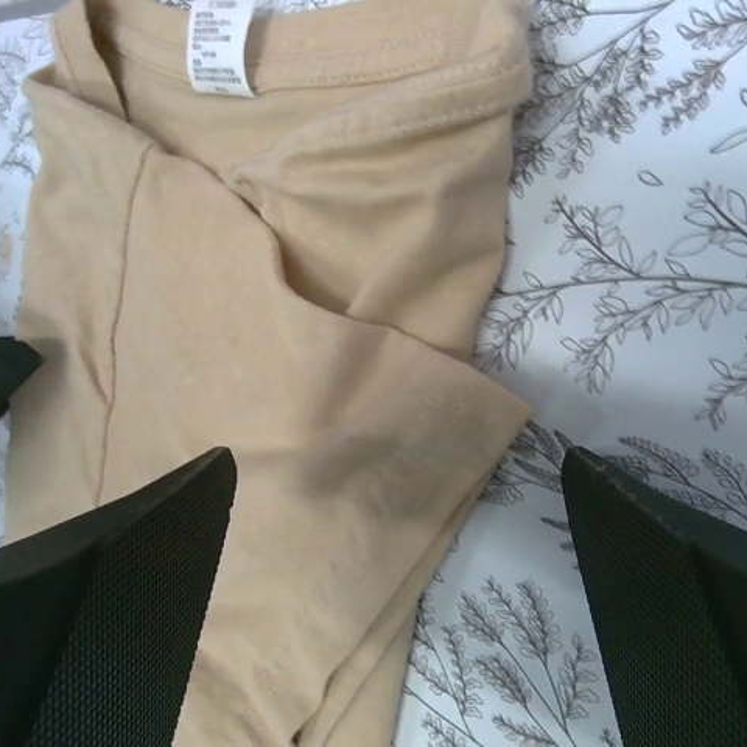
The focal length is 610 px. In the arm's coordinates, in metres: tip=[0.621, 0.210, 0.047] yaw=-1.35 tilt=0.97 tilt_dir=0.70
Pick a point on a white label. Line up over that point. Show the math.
White label: at (218, 22)
Where the gripper would land: (426, 452)
Offset right in the picture ~ -0.078 m
Offset up in the picture ~ 0.131 m
Picture right, in the arm's axes = (cos(yaw), sin(yaw)) = (cos(-1.35), sin(-1.35)) = (0.219, -0.976)
Picture up, in the arm's axes = (-sin(yaw), cos(yaw)) = (0.976, 0.219)
Move = offset right * picture right + offset up * picture up = -0.078 * (0.219, -0.976) + 0.131 * (0.976, 0.219) = (0.111, 0.105) m
Target = tip + move = (0.621, 0.210) + (0.111, 0.105) = (0.732, 0.315) m
Distance to move = sqrt(0.111**2 + 0.105**2) = 0.153 m
Already lined up (within 0.02 m)? 0.153 >= 0.02, so no
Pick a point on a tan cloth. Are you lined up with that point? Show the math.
Tan cloth: at (263, 276)
Where the gripper would land: (426, 452)
Offset right in the picture ~ -0.059 m
Offset up in the picture ~ 0.049 m
Picture right, in the arm's axes = (cos(yaw), sin(yaw)) = (cos(-1.35), sin(-1.35)) = (0.219, -0.976)
Picture up, in the arm's axes = (-sin(yaw), cos(yaw)) = (0.976, 0.219)
Move = offset right * picture right + offset up * picture up = -0.059 * (0.219, -0.976) + 0.049 * (0.976, 0.219) = (0.035, 0.068) m
Target = tip + move = (0.621, 0.210) + (0.035, 0.068) = (0.656, 0.278) m
Distance to move = sqrt(0.035**2 + 0.068**2) = 0.076 m
Lined up (within 0.02 m)? 0.076 >= 0.02, so no
